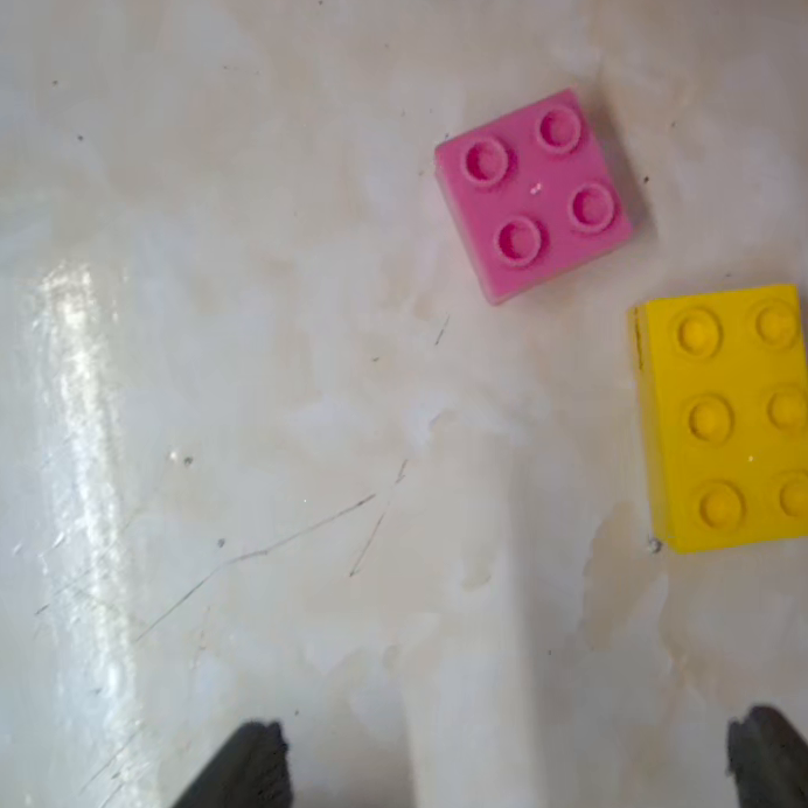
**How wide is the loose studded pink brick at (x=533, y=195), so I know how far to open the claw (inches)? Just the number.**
1.4

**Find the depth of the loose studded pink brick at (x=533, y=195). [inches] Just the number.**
6.3

